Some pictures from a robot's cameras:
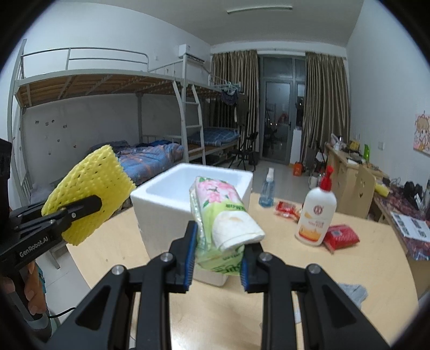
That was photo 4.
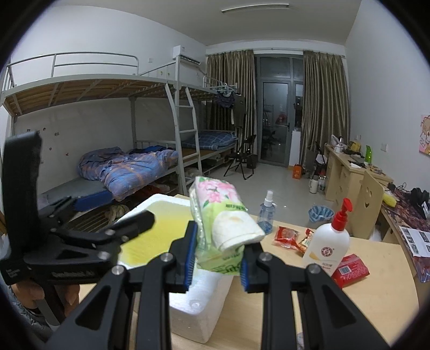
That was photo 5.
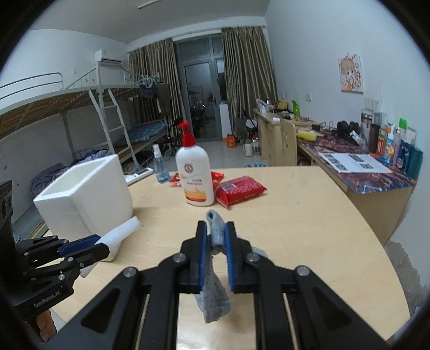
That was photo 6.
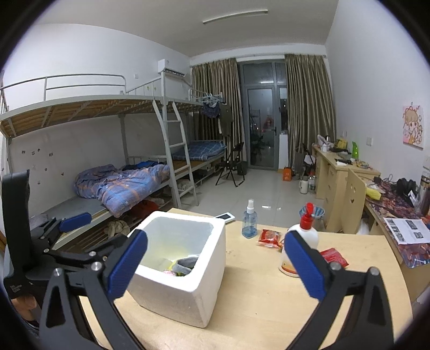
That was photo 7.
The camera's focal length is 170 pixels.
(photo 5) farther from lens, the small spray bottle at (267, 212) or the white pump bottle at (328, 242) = small spray bottle
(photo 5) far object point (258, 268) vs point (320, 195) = point (320, 195)
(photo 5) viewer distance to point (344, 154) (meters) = 1.80
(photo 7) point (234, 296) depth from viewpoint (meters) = 0.31
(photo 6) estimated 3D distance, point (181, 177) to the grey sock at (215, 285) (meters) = 0.29
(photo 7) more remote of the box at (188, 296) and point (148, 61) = point (148, 61)
